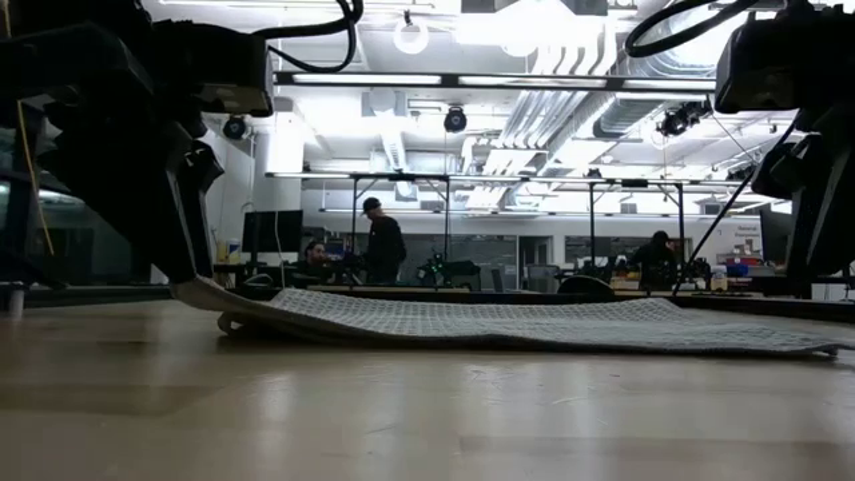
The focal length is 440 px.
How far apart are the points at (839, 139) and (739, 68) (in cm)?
6.2
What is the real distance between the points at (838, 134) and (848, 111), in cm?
1.3
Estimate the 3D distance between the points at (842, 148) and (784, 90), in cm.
5.8
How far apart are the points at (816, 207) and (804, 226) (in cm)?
1.3
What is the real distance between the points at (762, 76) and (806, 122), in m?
0.052
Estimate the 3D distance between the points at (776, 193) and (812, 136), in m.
0.066
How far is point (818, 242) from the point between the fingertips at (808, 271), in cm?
2.1
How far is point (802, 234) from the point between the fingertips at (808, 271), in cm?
2.6
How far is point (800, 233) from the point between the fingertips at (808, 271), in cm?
2.7
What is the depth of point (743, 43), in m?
0.238
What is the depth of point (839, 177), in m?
0.208
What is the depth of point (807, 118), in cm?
26.0
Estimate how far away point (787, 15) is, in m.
0.219
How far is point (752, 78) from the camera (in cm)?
24.5
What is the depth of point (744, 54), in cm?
24.0
